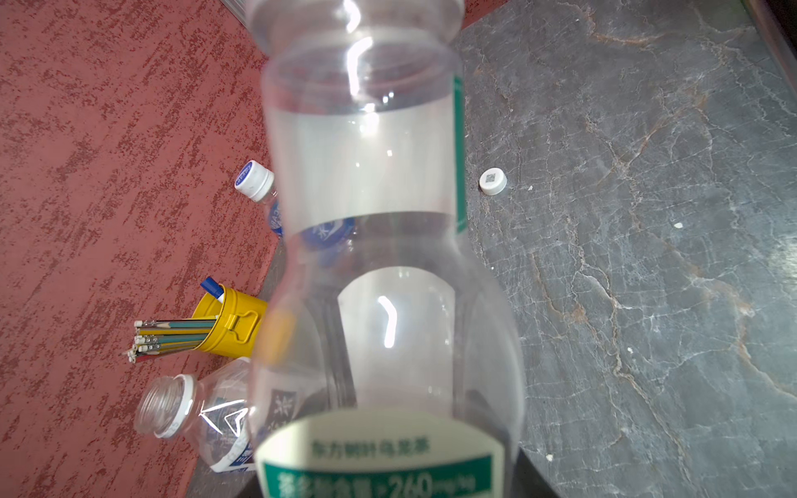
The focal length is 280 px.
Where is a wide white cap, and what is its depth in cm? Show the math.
Location: (255, 177)
Edge pixels: (245, 195), (264, 167)
Span in the image = √((264 - 245)² + (195 - 167)²) = 34 px
True span ≈ 3.0 cm
Depth = focal length × true span / span in the image = 280 × 3.0 / 34 = 24.7 cm
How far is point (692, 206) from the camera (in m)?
0.223
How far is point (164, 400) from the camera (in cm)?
15.9
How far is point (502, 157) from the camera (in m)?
0.356
